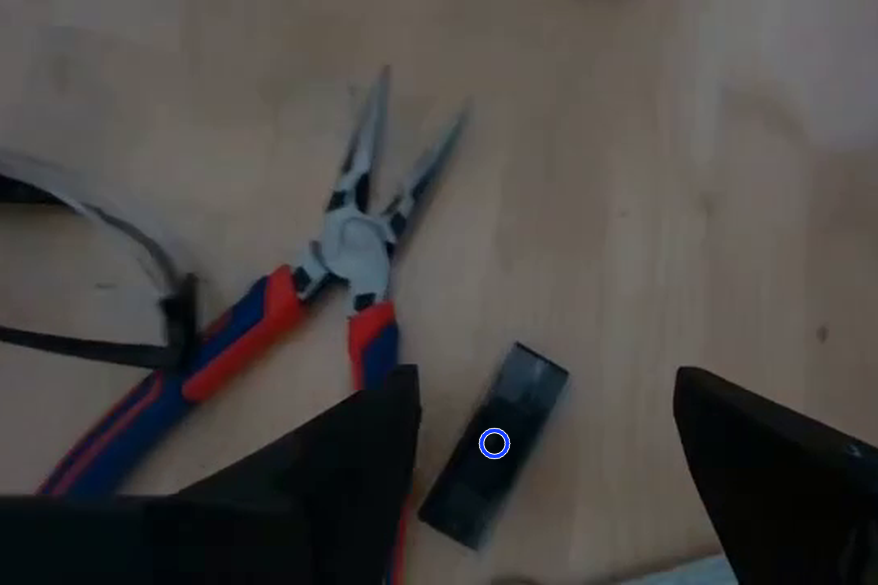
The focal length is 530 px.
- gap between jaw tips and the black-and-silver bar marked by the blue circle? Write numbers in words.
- seven centimetres
